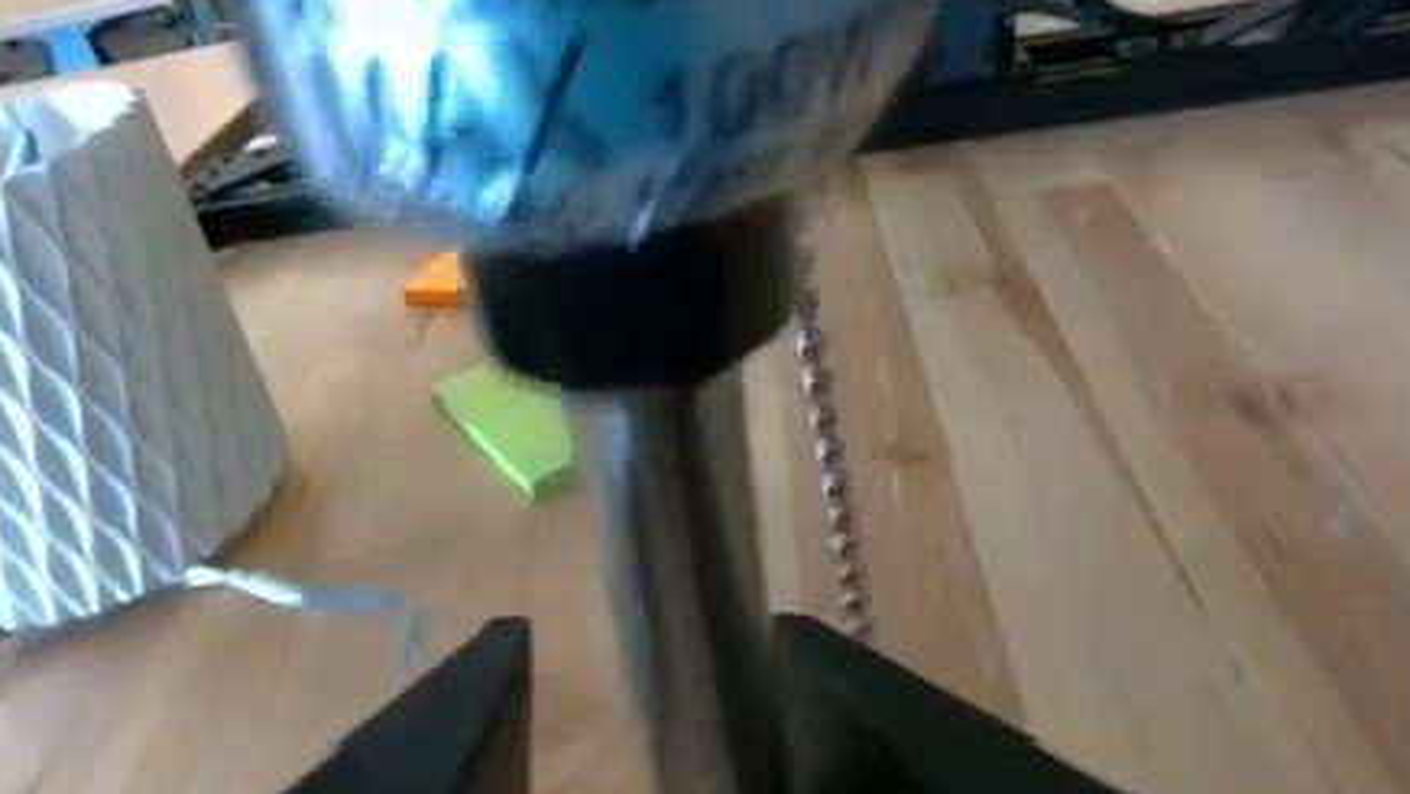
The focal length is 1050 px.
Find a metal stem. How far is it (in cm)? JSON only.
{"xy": [666, 435], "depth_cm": 6.8}
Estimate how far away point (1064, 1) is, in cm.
45.3
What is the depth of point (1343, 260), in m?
0.323
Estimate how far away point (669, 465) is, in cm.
7.0
